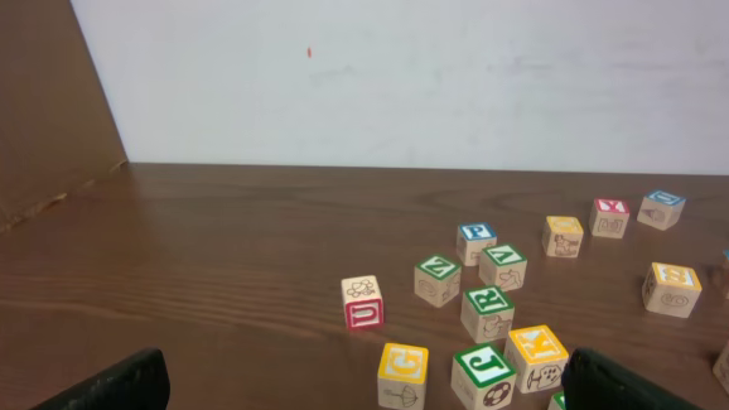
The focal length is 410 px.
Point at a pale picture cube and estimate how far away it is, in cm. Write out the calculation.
Pixel: (671, 288)
Edge pixels: (666, 314), (676, 265)
Size in pixels = sqrt((676 - 666)^2 + (314 - 265)^2) = 50 px
Actual size: about 4.1 cm
Distance from the camera = focal length * actual size / size in pixels = 410 * 4.1 / 50 = 33.6 cm
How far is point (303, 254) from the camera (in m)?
0.438
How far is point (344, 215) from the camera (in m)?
0.505
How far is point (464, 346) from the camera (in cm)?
31.7
